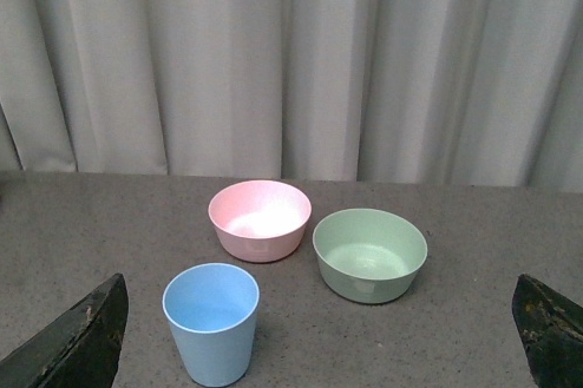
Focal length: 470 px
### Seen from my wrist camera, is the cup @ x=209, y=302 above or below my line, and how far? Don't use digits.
Down twenty-three centimetres

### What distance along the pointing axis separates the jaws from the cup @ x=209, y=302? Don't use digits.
Twenty-three centimetres

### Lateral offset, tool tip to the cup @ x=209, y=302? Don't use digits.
Left six centimetres

